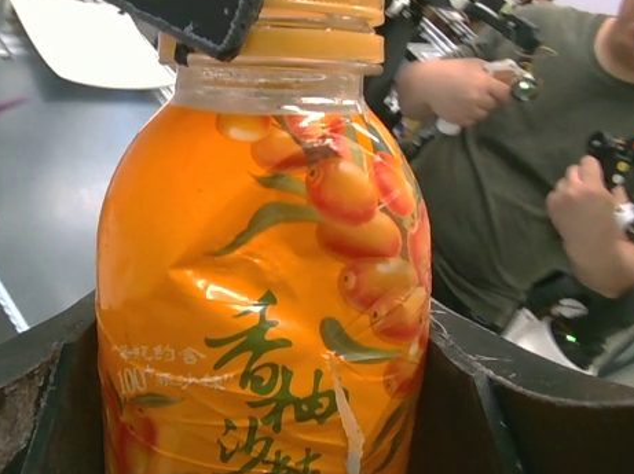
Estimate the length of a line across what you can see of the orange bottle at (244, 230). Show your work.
Actual span: about 6.2 cm
Endpoints: (98, 230), (429, 230)
Span in pixels = 429 - 98 = 331 px
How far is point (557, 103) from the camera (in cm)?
87.0
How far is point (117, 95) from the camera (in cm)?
82.7
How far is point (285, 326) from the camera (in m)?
0.085
